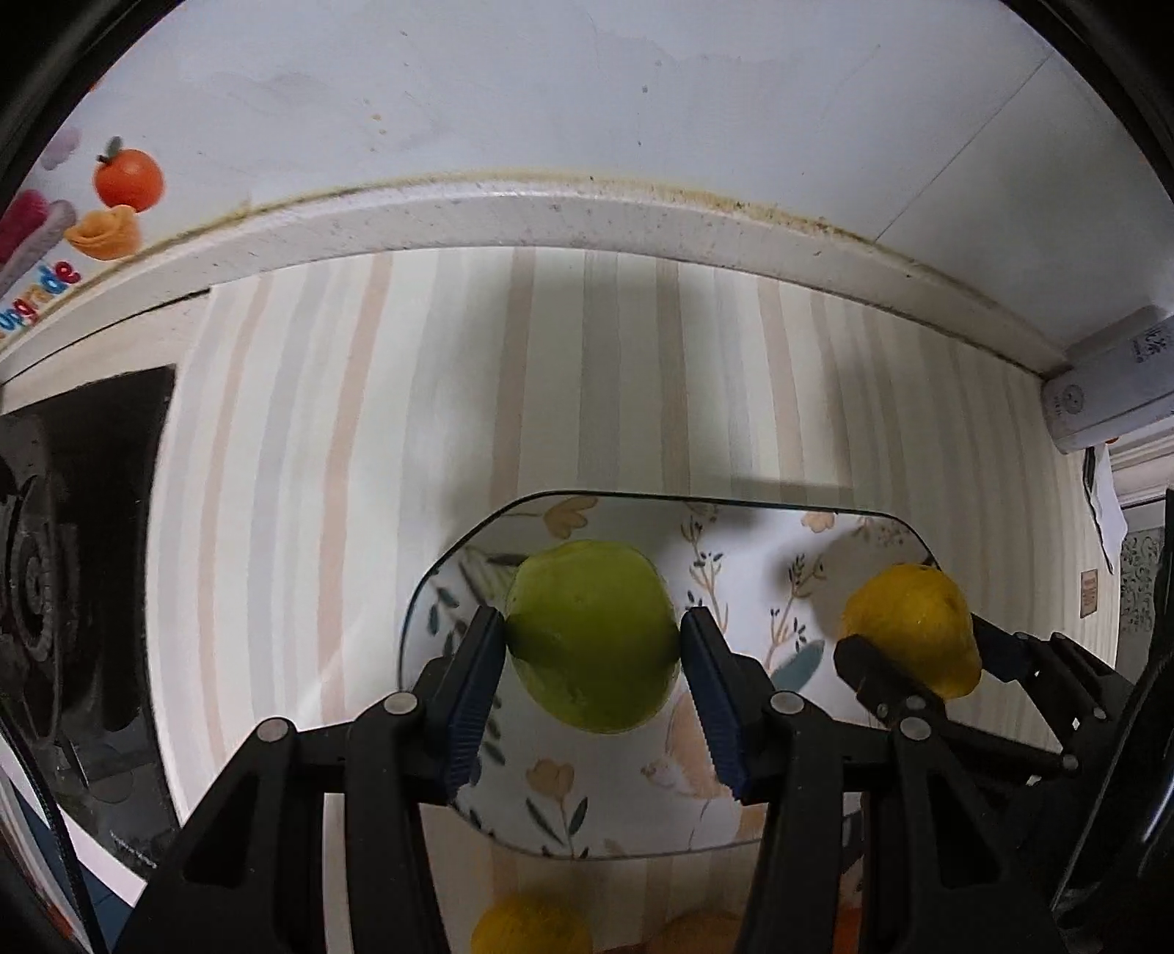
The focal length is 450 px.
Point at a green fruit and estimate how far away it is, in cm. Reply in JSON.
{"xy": [593, 637], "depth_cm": 10.8}
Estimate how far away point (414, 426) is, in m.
0.20
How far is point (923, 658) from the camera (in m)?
0.12
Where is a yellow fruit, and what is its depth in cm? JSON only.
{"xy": [910, 610], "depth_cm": 12.8}
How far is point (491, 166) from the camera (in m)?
0.17
